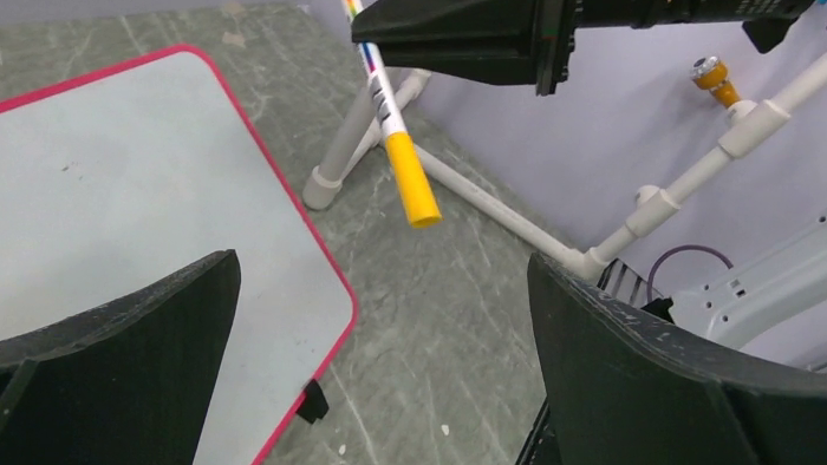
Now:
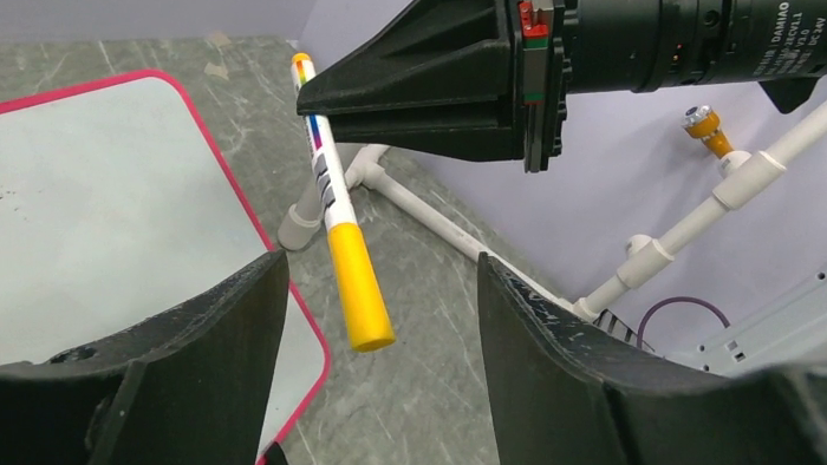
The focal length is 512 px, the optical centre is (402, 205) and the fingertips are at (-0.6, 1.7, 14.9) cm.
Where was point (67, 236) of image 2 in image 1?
[122, 201]
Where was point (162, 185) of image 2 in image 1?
[199, 152]
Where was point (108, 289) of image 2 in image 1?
[159, 246]
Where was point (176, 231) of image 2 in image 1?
[213, 194]
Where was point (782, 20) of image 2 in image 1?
out of view
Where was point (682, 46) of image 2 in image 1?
out of view
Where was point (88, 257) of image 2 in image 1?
[140, 219]
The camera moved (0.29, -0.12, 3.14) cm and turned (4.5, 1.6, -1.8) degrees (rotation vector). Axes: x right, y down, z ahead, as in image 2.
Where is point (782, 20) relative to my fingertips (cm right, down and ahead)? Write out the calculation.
Same point in image 1: out of view, so can't triangulate
Estimated depth ~ 17.9 cm
Right of the camera ~ 13.5 cm
Down from the camera ~ -6.6 cm
From the fingertips = (right, down, depth) - fingertips = (13.5, -6.6, 17.9) - (-0.6, 1.7, 14.9) = (14.1, -8.3, 3.0) cm
Would closing now pinch that exact spot? no
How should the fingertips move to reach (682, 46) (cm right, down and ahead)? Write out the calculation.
Same point in image 1: out of view, so can't triangulate
Estimated depth ~ 18.9 cm
Right of the camera = (x - centre x) * depth / focal length = (682 - 402) * 18.9 / 512 = 10.3 cm
Down from the camera = (y - centre y) * depth / focal length = (46 - 205) * 18.9 / 512 = -5.9 cm
From the fingertips = (right, down, depth) - fingertips = (10.3, -5.9, 18.9) - (-0.6, 1.7, 14.9) = (10.9, -7.6, 4.0) cm
Would closing now pinch that exact spot? no
